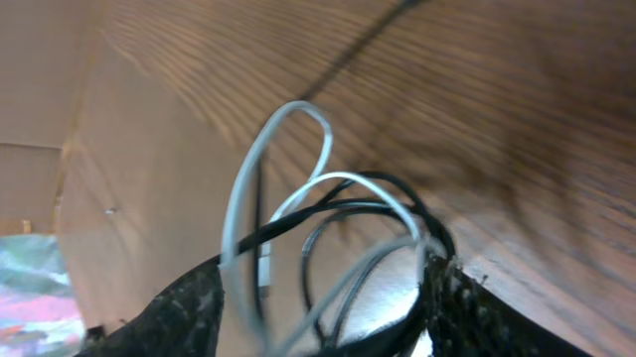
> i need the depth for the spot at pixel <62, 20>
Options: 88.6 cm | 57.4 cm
57.4 cm
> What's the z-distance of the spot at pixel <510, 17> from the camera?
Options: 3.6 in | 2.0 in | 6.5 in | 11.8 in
6.5 in
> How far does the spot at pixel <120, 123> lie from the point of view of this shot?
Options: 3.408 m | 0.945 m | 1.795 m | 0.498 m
0.498 m
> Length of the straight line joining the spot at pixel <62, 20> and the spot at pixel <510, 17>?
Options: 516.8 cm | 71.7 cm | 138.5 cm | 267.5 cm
71.7 cm
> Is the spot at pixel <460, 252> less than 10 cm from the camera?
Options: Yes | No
No
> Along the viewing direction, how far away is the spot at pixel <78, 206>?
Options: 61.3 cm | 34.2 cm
61.3 cm
